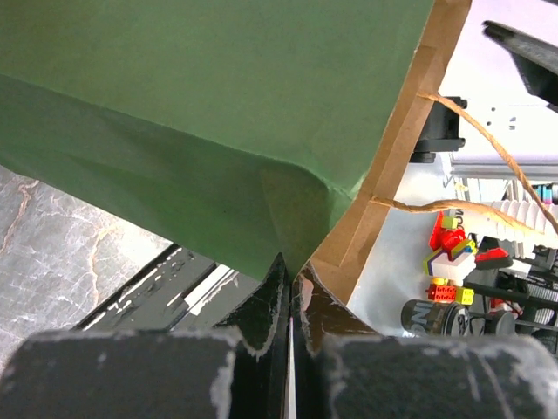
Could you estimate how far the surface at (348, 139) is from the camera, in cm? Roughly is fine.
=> 9cm
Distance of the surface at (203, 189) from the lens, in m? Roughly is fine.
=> 0.12m
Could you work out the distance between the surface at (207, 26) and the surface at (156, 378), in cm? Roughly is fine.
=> 10cm
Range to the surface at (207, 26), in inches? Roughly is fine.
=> 4in
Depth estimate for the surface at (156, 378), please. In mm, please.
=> 32mm
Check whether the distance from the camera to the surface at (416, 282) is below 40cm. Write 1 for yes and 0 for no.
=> 0
